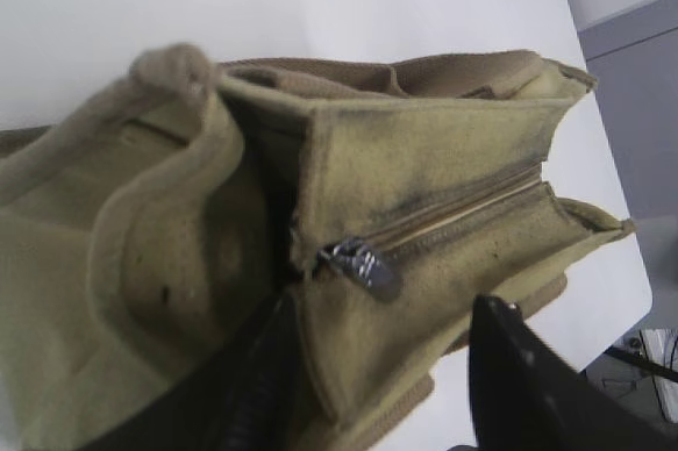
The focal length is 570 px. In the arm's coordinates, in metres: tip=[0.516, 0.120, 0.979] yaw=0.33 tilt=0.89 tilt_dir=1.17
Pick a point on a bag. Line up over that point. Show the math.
Bag: pixel (373, 190)
Spot straight below the gripper: (346, 335)
Offset right in the image ~ 0.004 m
Offset up in the image ~ 0.034 m
Image right, in the arm's axes = (cos(yaw), sin(yaw)) = (cos(0.33), sin(0.33)) = (0.946, 0.324)
Image up, in the arm's axes = (-sin(yaw), cos(yaw)) = (-0.324, 0.946)
Move = offset right * image right + offset up * image up = 0.004 * (0.946, 0.324) + 0.034 * (-0.324, 0.946) = (-0.007, 0.033) m
Target = tip + move = (0.516, 0.120) + (-0.007, 0.033) = (0.509, 0.153) m
Length of the move = sqrt((-0.007)**2 + 0.033**2) = 0.034 m
Lined up to begin with (within 0.02 m)? 0.034 >= 0.02, so no
